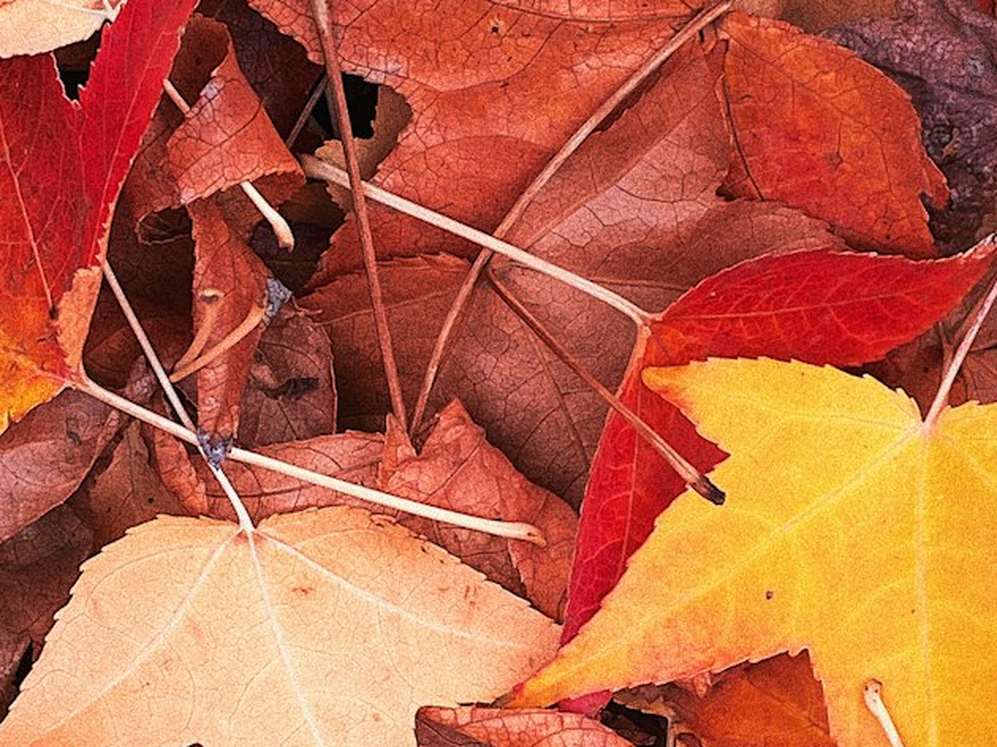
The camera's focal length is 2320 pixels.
estimated depth of the fallen leaf at x=279, y=671: 347 millimetres
